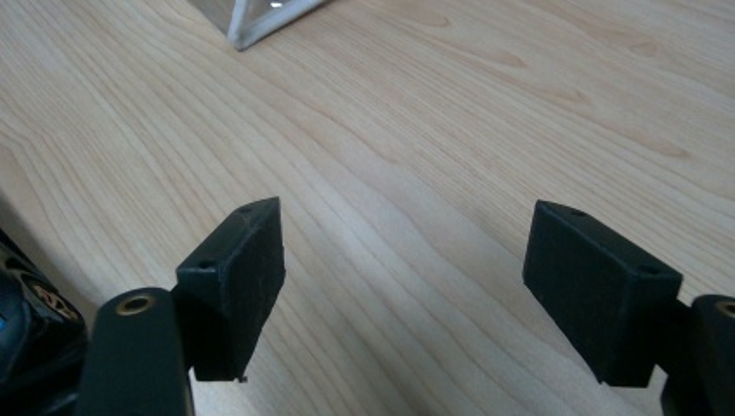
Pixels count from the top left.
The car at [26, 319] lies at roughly 100 mm from the camera.
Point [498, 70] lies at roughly 192 mm from the camera.
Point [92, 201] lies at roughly 153 mm from the camera.
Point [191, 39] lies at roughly 208 mm from the camera.
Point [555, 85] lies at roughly 186 mm from the camera.
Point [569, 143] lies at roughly 167 mm from the camera.
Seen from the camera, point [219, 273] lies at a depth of 66 mm.
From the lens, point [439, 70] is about 192 mm away.
